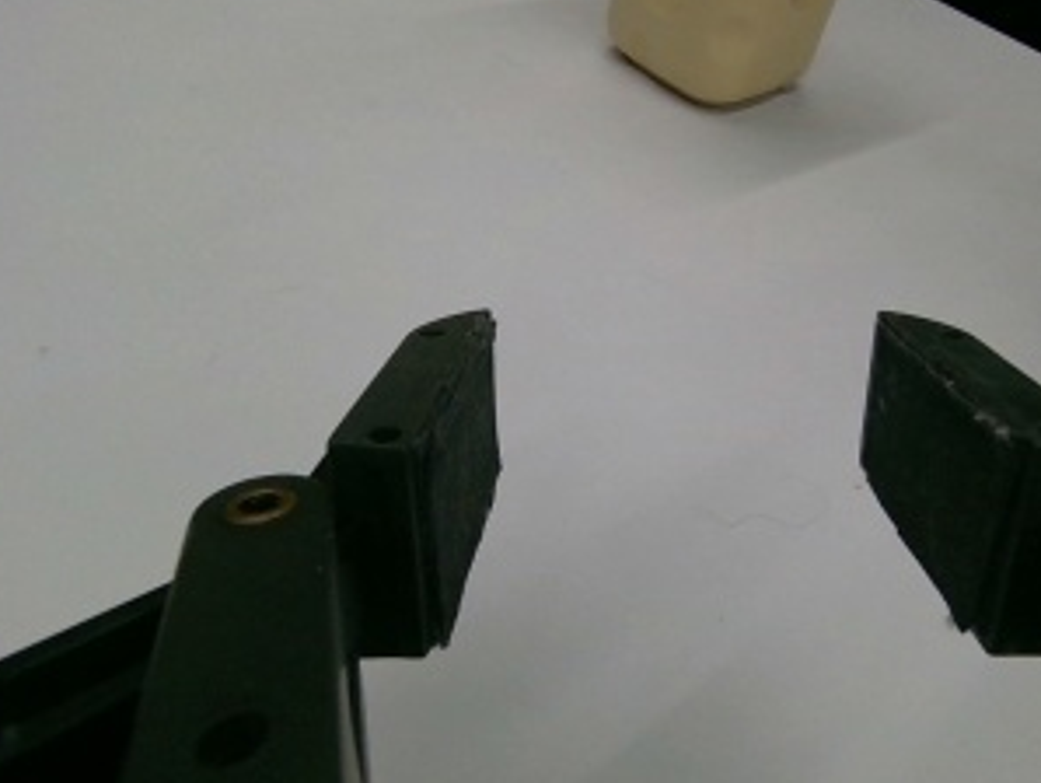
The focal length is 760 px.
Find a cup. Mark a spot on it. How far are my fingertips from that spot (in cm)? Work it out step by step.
Where the fingertips would meet: pixel (700, 384), depth ≈ 11.2 cm
Cup: pixel (728, 22), depth ≈ 31.1 cm
Forward = object depth - fingertip depth = 31.1 - 11.2 = 19.9 cm
Right of the fingertips ≈ 2.9 cm
Down from the fingertips ≈ -14.5 cm
Distance = √(forward² + right² + down²) = √(19.9² + 2.9² + (-14.5)²) = 24.8 cm
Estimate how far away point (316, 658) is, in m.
0.055
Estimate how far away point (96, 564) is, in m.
0.154
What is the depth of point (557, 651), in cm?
16.0
